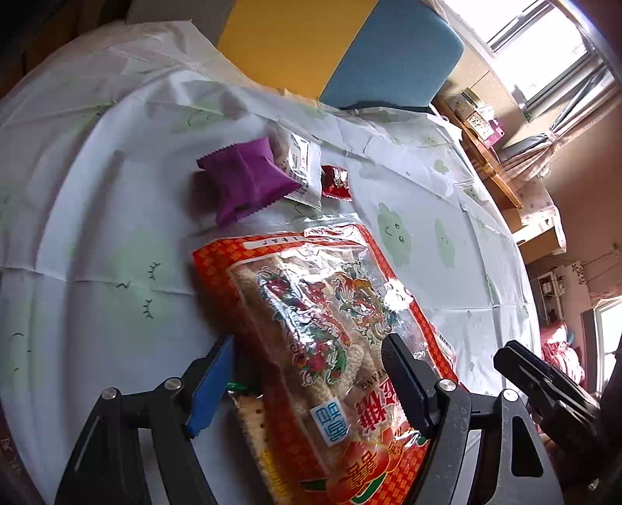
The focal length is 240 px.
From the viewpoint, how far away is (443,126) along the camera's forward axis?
1.988 feet

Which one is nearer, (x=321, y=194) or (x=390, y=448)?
(x=390, y=448)

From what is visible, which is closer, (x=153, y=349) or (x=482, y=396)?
(x=482, y=396)

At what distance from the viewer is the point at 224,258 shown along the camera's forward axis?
12.2 cm

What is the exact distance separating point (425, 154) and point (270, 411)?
71.6cm

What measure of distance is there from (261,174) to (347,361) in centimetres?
11.6

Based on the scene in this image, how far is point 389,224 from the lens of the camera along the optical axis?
225 mm

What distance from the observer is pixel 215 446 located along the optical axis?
0.09m

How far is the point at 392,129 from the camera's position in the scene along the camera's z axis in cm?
62.8

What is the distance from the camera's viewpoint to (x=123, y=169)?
120mm

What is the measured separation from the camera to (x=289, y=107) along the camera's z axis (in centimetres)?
22.8

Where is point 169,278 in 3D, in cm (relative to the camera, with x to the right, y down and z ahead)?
(-7.7, 0.4, 11.7)

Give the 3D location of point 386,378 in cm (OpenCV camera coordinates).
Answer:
(4.3, 6.0, 11.9)

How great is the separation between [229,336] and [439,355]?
0.511 ft

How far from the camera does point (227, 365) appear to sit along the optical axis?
9.7cm

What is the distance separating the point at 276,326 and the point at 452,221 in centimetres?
31.5

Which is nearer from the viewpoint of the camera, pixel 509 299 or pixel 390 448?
pixel 390 448

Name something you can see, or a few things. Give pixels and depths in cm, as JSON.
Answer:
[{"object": "purple pouch", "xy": [247, 181], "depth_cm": 13.0}, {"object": "cracker pack", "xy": [257, 439], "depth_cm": 9.2}, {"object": "big red snack bag", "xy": [331, 350], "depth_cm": 11.1}]
